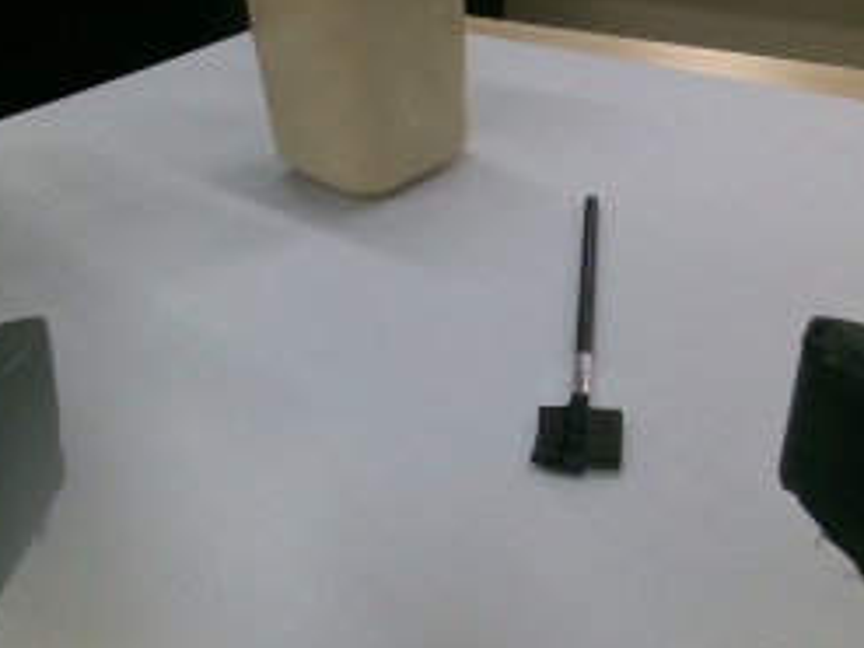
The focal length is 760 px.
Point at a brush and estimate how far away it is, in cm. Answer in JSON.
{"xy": [578, 443], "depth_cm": 22.1}
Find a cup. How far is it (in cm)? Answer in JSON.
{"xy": [355, 5], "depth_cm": 31.6}
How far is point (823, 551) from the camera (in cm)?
18.6
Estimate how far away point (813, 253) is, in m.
0.287
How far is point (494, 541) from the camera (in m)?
0.202
